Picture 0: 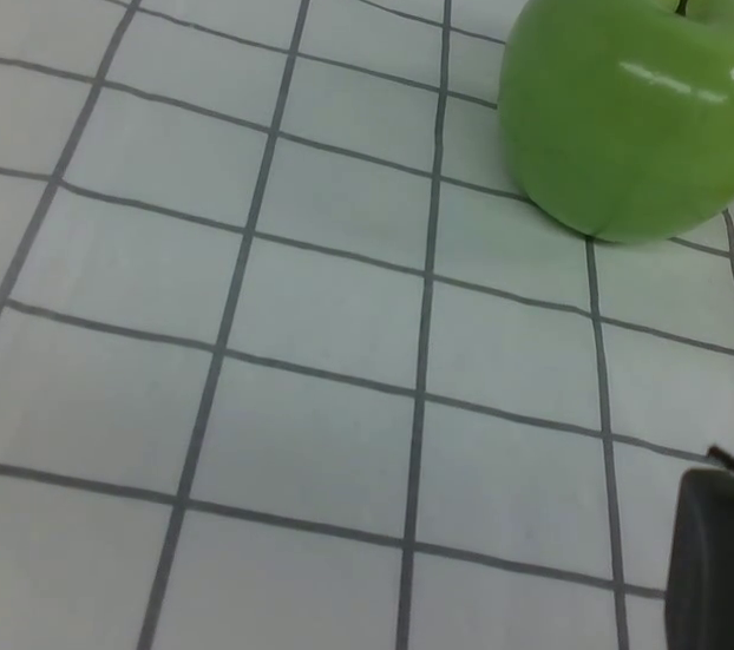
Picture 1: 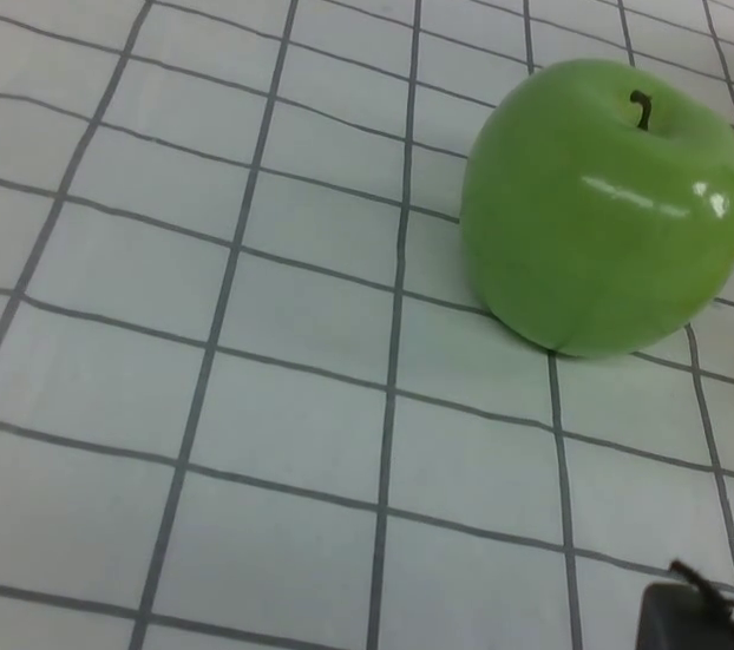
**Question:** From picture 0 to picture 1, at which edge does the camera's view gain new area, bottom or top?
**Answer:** top

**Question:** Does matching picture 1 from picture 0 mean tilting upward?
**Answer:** yes

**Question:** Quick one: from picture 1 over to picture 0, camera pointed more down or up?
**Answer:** down

